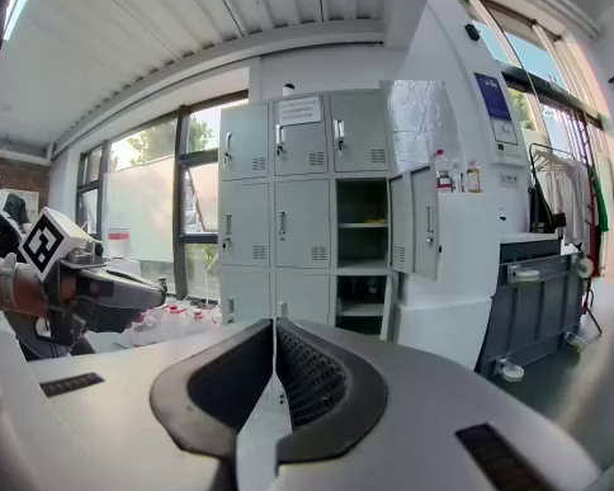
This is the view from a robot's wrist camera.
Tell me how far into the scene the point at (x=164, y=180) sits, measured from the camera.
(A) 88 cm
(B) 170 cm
(B) 170 cm
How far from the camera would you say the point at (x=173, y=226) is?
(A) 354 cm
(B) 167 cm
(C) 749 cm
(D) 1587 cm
(B) 167 cm
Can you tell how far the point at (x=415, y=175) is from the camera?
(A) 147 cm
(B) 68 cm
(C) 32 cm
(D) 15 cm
(B) 68 cm
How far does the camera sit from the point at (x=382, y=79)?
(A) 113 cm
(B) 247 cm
(A) 113 cm
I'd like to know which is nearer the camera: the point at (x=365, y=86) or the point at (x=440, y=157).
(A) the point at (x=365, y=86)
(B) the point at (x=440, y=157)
(B) the point at (x=440, y=157)
